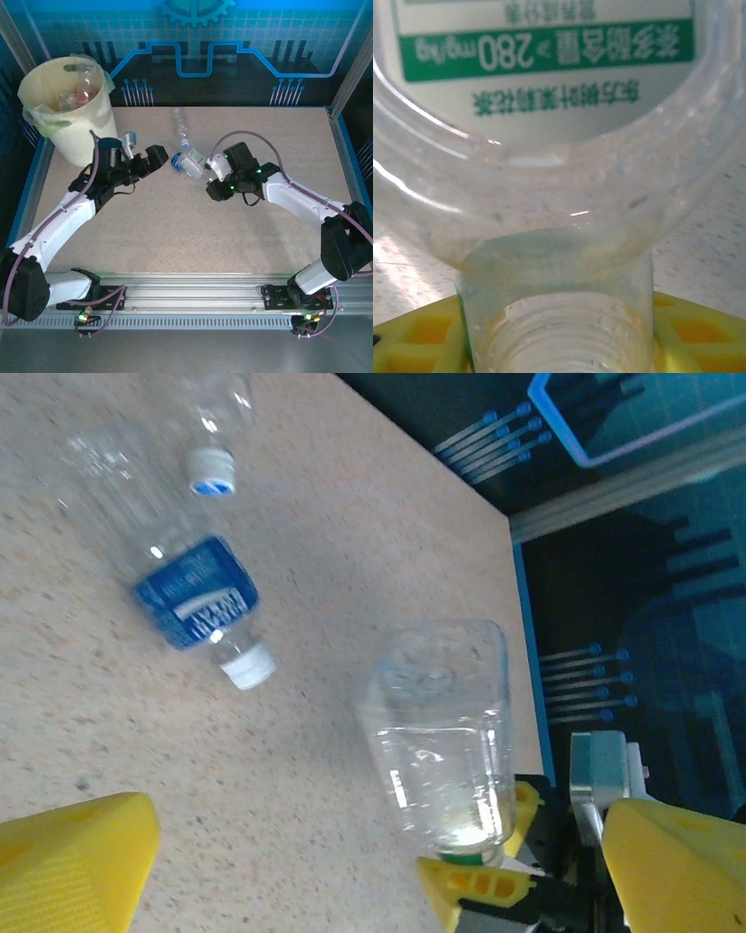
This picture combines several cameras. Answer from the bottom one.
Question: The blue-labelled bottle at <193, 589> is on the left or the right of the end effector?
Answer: left

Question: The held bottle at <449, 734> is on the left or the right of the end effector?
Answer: right

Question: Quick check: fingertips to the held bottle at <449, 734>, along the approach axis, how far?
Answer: around 6.9 cm

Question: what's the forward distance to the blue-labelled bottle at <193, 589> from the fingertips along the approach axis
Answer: around 17.6 cm

